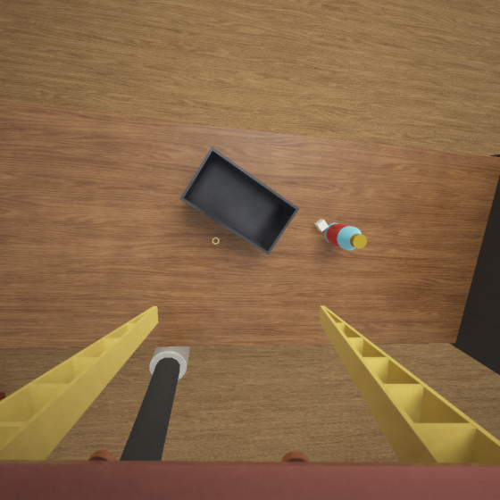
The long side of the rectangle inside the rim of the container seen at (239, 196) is 7.7in.
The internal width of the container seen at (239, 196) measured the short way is 4.0in.
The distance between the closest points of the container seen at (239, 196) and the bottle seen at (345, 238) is 4.5in.
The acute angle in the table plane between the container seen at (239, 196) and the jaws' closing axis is 34 degrees.
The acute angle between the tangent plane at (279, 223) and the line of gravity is 1 degree.
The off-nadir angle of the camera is 14 degrees.
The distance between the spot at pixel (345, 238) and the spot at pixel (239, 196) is 9.8in.
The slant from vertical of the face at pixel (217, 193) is 90 degrees.
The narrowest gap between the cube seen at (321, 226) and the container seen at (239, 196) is 3.2in.
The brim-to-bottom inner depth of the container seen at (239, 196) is 3.5in.
